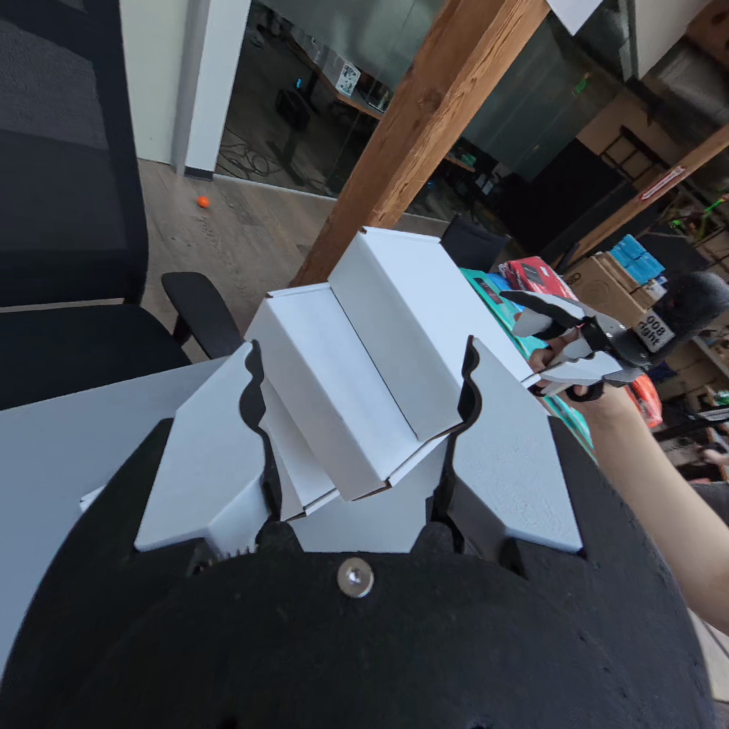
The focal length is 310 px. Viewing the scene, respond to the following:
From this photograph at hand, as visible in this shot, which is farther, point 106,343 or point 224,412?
point 106,343

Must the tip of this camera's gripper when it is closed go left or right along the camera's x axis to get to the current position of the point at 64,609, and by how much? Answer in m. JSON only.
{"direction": "left", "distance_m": 0.049}

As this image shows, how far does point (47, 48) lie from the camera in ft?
1.355

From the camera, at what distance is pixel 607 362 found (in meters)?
0.303

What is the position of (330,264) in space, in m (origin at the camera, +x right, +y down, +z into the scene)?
(-0.142, -0.417, 1.275)

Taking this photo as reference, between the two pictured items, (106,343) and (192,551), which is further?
(106,343)

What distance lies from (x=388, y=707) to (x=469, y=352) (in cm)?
10.1

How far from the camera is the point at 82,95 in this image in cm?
45.9

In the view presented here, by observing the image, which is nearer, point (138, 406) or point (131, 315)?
point (138, 406)

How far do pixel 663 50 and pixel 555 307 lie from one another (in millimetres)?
5938

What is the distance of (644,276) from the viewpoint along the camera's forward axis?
2.284 meters

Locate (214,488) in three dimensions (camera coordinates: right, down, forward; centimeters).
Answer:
(-3.4, 2.8, 6.9)

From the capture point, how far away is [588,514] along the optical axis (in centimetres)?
6.3

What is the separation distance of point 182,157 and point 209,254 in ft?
2.260

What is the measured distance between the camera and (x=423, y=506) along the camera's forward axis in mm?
655

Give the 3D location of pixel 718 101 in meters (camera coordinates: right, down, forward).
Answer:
(4.186, -3.105, 3.612)

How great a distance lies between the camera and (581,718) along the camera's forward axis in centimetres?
3.7

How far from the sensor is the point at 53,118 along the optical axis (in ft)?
1.481

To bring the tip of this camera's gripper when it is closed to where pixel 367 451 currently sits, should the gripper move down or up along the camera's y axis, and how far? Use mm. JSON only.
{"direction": "down", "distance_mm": 69}

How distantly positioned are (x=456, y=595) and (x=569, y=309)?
1.233ft

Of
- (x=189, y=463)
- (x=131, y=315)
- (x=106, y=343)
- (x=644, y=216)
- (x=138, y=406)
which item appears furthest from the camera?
(x=644, y=216)

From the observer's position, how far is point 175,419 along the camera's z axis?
0.087 meters

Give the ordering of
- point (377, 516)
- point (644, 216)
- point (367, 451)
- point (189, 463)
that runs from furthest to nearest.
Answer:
point (644, 216)
point (377, 516)
point (367, 451)
point (189, 463)

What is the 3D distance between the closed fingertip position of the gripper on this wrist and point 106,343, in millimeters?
764

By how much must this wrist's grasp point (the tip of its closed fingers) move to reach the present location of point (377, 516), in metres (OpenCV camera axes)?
(0.025, 0.304, 0.428)

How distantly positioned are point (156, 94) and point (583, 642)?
7.845 ft

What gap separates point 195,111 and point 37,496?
2087 millimetres
